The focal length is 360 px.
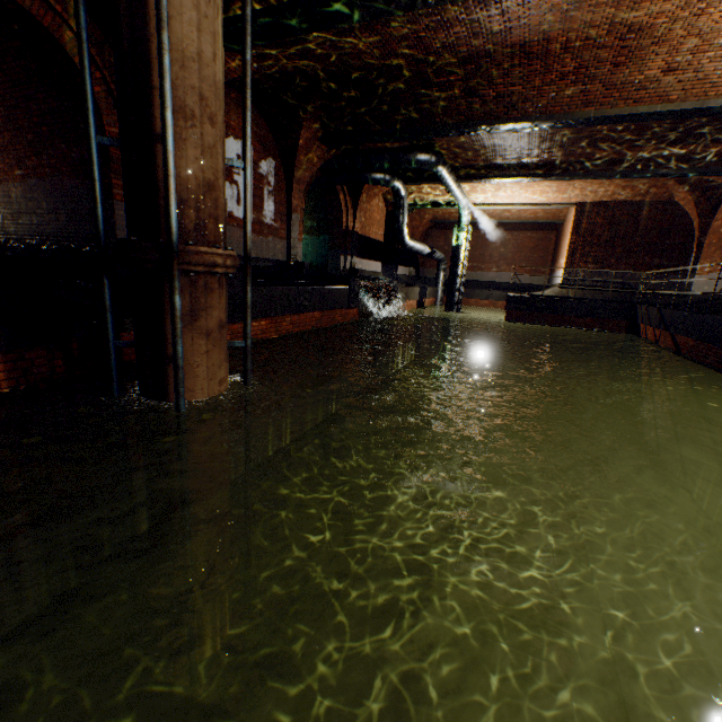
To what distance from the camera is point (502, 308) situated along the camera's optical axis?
26.2 m

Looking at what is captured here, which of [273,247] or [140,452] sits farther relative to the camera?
[273,247]

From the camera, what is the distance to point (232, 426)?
11.9ft

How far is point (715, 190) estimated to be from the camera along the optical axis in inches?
547

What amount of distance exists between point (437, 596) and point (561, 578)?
8.89ft

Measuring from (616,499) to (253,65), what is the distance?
13.6 meters

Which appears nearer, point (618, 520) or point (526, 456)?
point (618, 520)

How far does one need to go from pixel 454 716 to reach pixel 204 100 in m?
8.09

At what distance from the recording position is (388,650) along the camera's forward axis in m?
5.71

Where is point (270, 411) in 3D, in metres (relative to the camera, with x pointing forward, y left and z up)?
(8.95, 2.25, -1.24)

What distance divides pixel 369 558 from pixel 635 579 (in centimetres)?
520

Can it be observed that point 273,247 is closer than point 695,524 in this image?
No

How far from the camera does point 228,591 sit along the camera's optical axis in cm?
538

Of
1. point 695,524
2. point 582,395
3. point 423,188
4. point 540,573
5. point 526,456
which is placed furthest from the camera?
point 423,188

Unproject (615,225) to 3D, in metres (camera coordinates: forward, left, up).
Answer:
(16.48, -11.62, 6.21)

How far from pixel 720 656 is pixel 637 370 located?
1051 centimetres

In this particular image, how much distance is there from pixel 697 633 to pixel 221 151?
9.76m

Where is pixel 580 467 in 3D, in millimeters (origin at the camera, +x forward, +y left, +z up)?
(11445, -6957, -3380)

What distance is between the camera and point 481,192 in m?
17.4

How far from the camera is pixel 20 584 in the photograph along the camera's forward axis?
455cm

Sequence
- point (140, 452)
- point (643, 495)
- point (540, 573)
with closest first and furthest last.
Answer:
point (140, 452), point (540, 573), point (643, 495)

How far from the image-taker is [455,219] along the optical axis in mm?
23812

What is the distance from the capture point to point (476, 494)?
10109 millimetres
